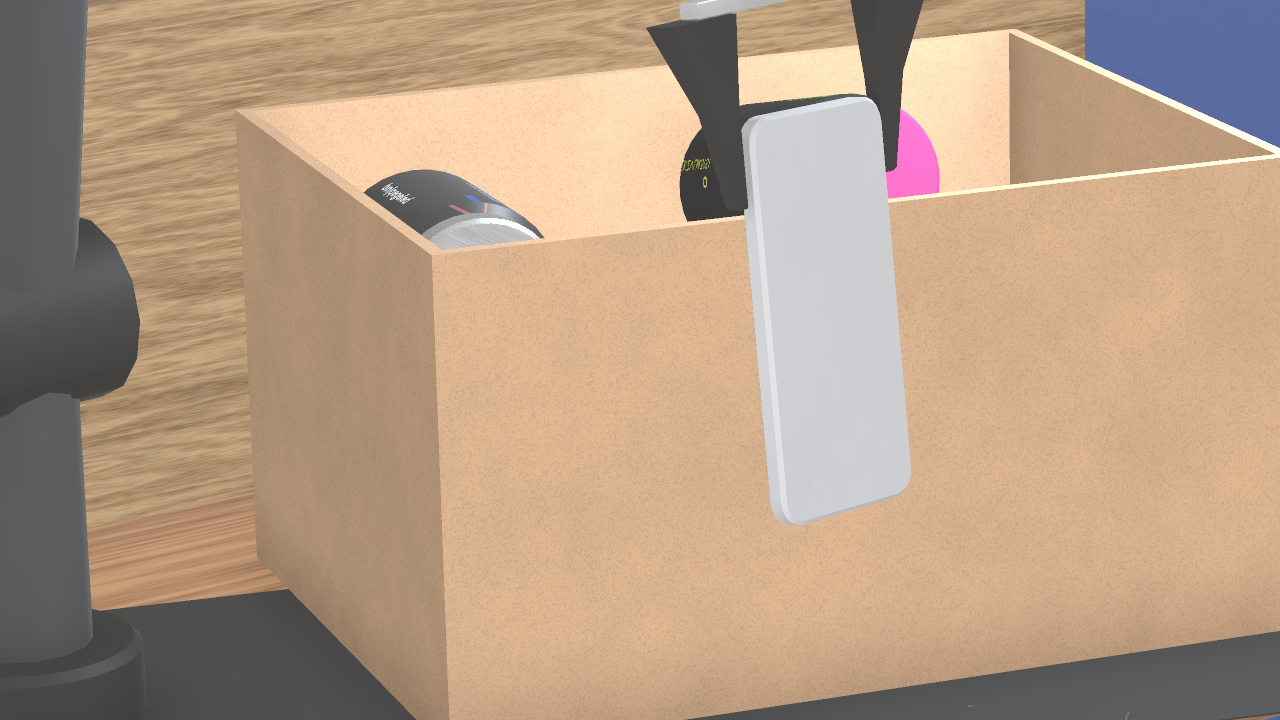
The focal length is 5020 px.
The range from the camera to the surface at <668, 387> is 2.1 m.
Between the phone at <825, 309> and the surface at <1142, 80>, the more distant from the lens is the surface at <1142, 80>.
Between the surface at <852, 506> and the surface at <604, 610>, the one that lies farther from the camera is the surface at <604, 610>.
